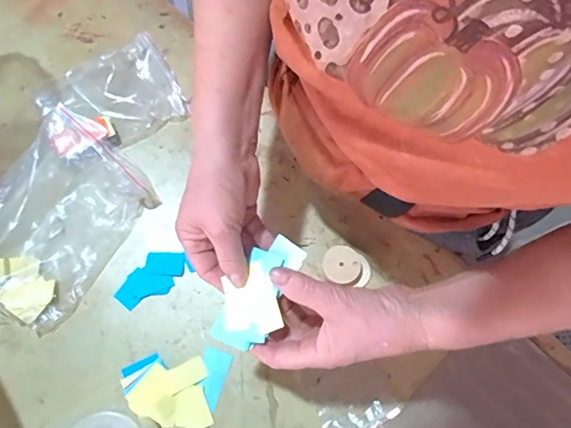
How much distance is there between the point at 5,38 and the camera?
2.005 feet

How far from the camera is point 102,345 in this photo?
0.504 meters

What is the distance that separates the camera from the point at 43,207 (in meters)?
0.526

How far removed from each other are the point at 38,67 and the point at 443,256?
22.20 inches

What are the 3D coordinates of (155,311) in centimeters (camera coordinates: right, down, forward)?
(-14.7, 11.0, 51.6)

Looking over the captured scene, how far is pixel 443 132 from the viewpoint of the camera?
24.6 cm

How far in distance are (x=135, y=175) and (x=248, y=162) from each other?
9.35 inches

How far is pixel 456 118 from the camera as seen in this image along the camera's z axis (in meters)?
0.233

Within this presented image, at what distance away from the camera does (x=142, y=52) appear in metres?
0.600

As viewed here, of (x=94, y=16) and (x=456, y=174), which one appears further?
(x=94, y=16)

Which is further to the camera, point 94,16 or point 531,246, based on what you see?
point 94,16

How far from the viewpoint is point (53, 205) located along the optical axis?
53.2 cm

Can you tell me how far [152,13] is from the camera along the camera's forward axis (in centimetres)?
62.9

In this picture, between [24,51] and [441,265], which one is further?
[24,51]

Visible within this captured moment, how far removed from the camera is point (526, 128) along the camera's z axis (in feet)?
0.695

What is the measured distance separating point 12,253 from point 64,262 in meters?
0.055

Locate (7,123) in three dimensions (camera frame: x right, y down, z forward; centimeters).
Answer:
(-34.7, -11.3, 56.7)

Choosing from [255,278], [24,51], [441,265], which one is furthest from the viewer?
[24,51]

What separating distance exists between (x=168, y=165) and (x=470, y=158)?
1.322ft

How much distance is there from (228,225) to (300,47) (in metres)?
0.141

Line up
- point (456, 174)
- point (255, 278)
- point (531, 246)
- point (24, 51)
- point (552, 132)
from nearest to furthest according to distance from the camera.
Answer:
point (552, 132) < point (456, 174) < point (531, 246) < point (255, 278) < point (24, 51)

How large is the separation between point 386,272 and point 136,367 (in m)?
0.296

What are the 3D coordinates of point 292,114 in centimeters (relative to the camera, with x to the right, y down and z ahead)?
(0.7, -9.0, 41.6)
